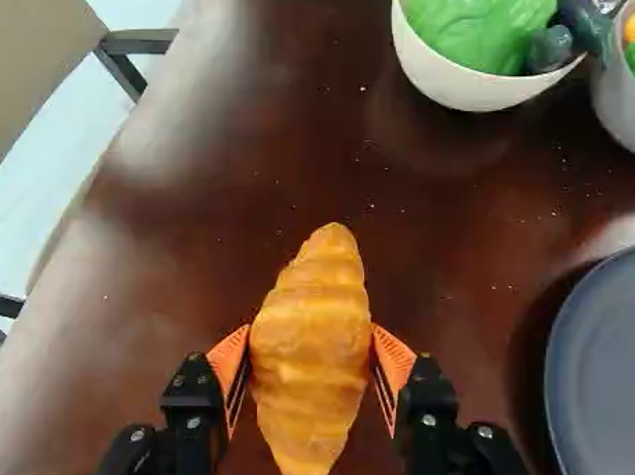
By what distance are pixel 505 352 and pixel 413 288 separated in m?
0.08

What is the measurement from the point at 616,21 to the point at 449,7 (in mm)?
150

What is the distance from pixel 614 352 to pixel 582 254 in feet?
0.27

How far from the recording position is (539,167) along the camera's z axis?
312 millimetres

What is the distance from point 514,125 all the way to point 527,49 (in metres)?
0.08

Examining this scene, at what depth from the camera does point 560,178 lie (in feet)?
1.01

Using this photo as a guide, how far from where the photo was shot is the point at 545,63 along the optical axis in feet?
0.79

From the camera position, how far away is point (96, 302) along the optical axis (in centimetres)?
25.8

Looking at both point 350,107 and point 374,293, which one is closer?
point 374,293

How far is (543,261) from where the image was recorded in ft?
0.91

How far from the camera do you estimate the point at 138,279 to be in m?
0.27

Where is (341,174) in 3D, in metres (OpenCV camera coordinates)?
(0.020, -0.055, 0.306)

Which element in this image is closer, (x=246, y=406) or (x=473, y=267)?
(x=246, y=406)

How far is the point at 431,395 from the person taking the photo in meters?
0.12

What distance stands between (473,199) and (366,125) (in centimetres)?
11.7

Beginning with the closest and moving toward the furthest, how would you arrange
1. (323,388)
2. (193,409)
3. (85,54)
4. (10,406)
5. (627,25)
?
1. (193,409)
2. (323,388)
3. (10,406)
4. (627,25)
5. (85,54)

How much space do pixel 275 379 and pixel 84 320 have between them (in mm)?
194

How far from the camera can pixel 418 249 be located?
0.919 feet

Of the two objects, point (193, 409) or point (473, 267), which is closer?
point (193, 409)

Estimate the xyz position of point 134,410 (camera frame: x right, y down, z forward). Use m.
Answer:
(-0.138, 0.129, 0.228)

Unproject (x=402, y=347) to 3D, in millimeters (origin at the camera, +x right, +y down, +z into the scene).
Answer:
(43, 56, 161)

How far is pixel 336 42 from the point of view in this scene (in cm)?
36.4

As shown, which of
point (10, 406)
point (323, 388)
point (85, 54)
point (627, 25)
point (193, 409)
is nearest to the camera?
point (193, 409)
